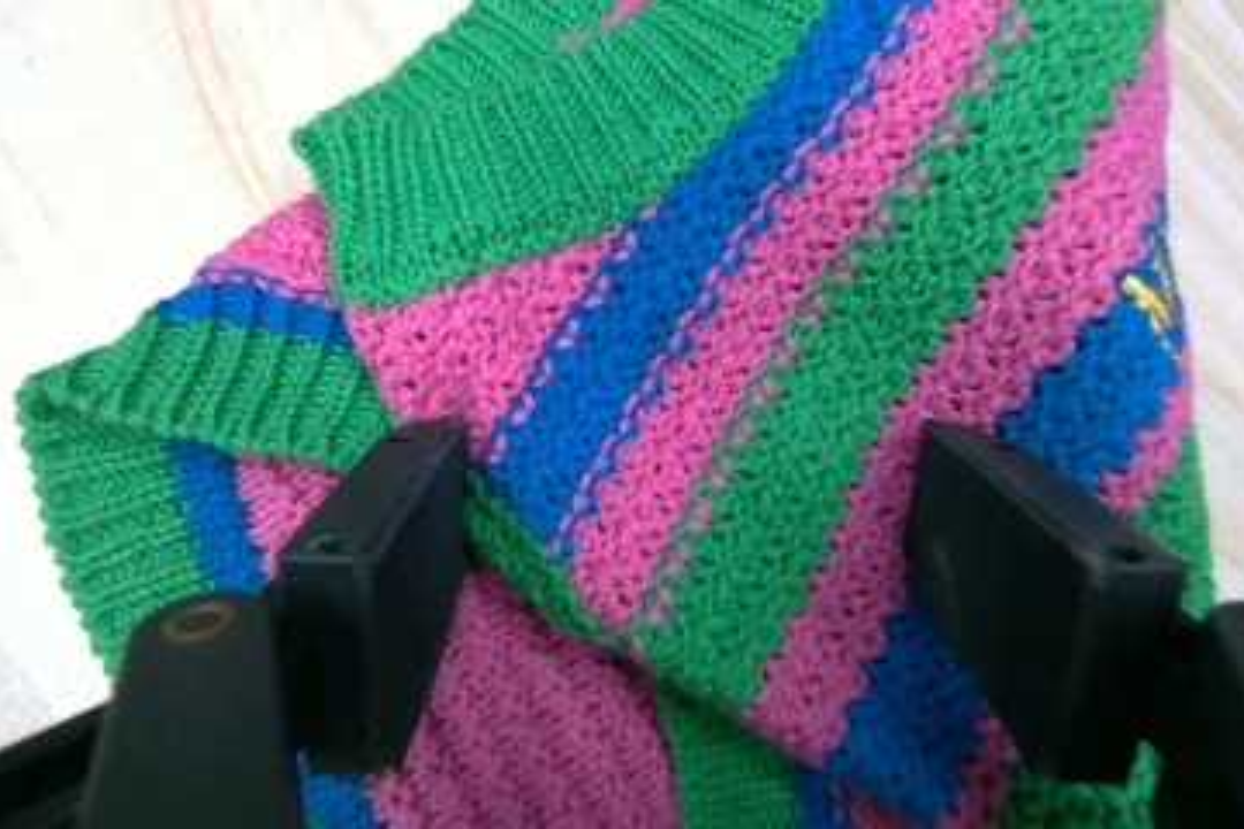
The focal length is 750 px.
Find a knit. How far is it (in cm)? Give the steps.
Pixel: (748, 364)
Edges: (19, 414), (1190, 414)
Span in pixels = 1190 - 19 = 1171 px
Actual span: about 13.2 cm
Depth = focal length * actual span / span in pixels = 750 * 13.2 / 1171 = 8.5 cm
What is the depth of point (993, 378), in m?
0.081
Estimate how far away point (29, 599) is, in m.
0.102
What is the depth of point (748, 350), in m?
0.085
